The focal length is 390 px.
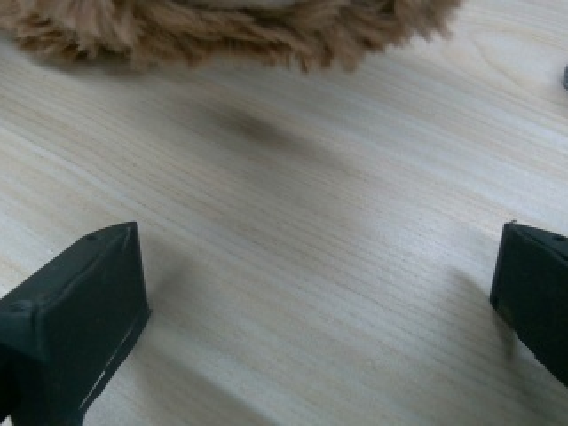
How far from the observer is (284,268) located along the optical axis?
0.105 metres

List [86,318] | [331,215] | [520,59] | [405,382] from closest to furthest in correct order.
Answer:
[86,318] → [405,382] → [331,215] → [520,59]

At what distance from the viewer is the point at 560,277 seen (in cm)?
6.9

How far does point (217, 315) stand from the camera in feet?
0.325

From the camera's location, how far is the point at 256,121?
128 millimetres

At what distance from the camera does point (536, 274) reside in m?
0.074

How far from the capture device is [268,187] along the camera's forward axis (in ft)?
0.381

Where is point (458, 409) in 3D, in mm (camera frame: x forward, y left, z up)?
(89, -41, -46)

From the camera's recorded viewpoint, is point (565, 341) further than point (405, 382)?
No

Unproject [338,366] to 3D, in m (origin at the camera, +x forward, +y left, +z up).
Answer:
(0.093, -0.013, -0.037)

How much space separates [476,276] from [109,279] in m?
0.090

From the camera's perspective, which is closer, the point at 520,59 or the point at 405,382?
the point at 405,382

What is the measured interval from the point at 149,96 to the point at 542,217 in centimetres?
13.0

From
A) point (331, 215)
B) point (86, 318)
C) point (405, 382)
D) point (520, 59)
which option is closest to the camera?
point (86, 318)

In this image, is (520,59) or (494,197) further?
(520,59)

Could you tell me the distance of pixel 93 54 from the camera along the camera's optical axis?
139mm

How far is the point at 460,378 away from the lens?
0.092 meters

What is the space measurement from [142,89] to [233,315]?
0.281ft

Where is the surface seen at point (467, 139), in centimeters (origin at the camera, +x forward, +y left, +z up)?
(12.4, -5.9, 2.4)

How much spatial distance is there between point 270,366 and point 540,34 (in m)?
0.157

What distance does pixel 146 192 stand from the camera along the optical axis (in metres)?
0.115

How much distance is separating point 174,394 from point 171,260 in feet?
0.112

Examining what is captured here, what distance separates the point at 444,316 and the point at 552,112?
0.084 meters
